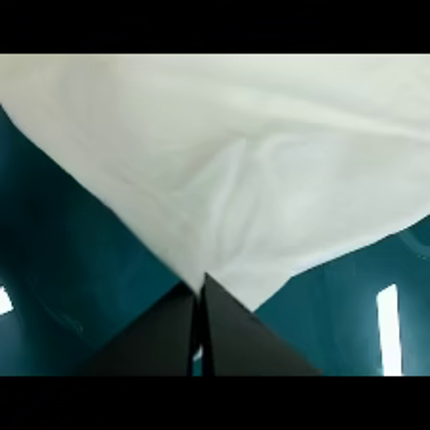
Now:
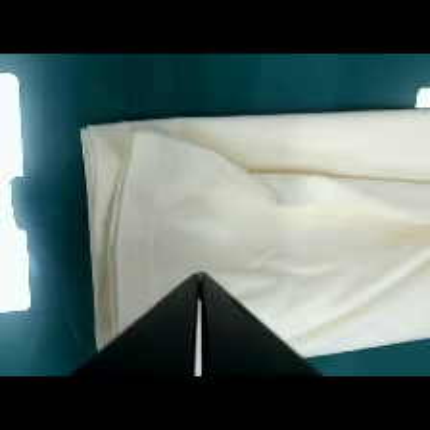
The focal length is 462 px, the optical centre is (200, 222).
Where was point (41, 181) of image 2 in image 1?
out of view
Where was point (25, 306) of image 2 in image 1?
out of view
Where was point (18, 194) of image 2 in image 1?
out of view
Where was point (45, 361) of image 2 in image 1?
out of view
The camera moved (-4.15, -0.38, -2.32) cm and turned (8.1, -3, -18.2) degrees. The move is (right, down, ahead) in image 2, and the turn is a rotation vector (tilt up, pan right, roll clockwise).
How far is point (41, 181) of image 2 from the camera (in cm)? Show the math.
In image 1: out of view, so can't triangulate
Depth by eye ≈ 26.8 cm
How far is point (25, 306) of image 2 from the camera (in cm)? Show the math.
In image 1: out of view, so can't triangulate
Depth by eye ≈ 28.1 cm
